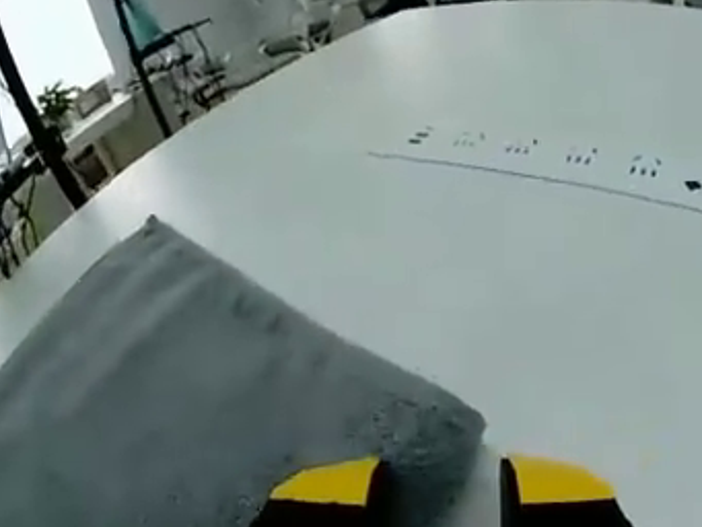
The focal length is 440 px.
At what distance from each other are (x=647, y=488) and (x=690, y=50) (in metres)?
0.475

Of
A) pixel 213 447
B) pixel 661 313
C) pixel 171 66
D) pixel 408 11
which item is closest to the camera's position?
pixel 661 313

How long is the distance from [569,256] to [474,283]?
47 millimetres

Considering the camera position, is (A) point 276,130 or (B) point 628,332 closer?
(B) point 628,332

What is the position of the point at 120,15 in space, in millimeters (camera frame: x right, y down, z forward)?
(-1001, -992, 1395)

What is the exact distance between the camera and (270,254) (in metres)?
0.273

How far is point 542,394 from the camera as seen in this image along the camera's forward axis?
141 mm

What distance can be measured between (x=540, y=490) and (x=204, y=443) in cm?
14.4

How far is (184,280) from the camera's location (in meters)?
0.284

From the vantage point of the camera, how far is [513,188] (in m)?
0.238

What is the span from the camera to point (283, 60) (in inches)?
109.35

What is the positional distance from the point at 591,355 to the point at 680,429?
0.152 feet

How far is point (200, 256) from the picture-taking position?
0.297 metres

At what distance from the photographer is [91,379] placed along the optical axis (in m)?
0.244

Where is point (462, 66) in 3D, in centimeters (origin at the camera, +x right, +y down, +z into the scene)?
(11.6, -21.9, 43.7)

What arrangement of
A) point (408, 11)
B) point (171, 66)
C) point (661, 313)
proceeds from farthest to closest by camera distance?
point (171, 66)
point (408, 11)
point (661, 313)

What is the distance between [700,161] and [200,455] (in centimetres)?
31.6

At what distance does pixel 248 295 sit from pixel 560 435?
0.564 feet

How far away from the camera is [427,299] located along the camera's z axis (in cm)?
19.7

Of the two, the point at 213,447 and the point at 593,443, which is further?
the point at 213,447

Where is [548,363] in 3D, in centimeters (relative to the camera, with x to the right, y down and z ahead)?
(7.3, 3.8, 14.9)

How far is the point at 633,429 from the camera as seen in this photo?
0.116 metres

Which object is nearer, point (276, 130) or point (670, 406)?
point (670, 406)
